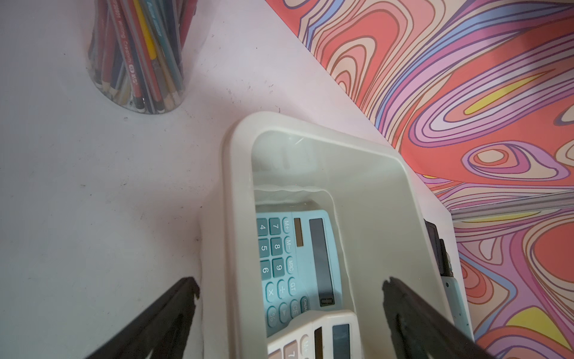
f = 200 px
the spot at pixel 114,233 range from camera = 169 millimeters
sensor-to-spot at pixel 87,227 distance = 160 millimeters
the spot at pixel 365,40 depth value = 446 millimeters
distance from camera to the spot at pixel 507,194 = 696 millimeters
